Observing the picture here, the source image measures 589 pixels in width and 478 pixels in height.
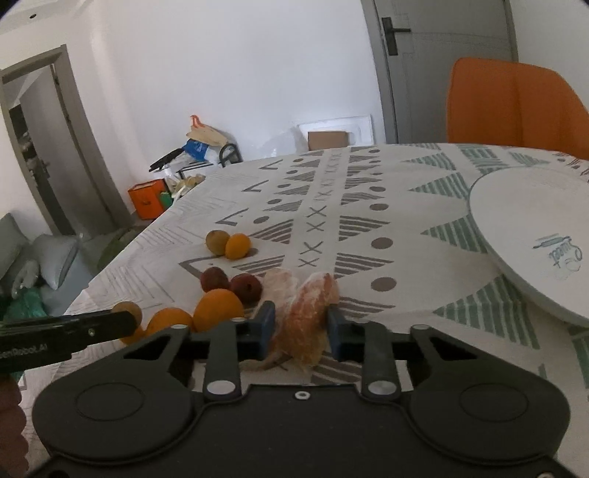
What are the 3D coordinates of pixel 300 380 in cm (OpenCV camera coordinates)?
(-0.1, 8.2, 15.2)

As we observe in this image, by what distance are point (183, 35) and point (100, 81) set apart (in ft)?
3.615

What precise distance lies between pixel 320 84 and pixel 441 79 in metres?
0.717

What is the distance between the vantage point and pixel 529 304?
0.465ft

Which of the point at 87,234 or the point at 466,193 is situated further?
the point at 87,234

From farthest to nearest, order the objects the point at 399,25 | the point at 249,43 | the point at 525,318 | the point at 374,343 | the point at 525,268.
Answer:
the point at 249,43
the point at 399,25
the point at 525,268
the point at 525,318
the point at 374,343

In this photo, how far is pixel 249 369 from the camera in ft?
0.538

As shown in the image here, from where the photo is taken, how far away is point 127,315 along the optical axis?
0.165 m

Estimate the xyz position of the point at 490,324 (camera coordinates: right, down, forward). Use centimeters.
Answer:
(12.2, 5.2, 14.3)

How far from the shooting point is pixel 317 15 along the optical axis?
1.169 m

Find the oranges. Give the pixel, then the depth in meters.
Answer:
(217, 309), 0.176 meters

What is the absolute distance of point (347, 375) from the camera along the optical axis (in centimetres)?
14.6

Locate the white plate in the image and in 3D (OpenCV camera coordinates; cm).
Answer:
(523,228), at (20.4, -1.4, 19.4)

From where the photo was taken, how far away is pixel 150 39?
1.415m

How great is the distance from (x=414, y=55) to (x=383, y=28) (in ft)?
0.755

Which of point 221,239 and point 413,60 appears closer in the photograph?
point 221,239

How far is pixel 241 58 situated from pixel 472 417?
190.7 cm

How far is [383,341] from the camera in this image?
0.080 meters

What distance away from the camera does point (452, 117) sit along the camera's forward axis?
504 millimetres
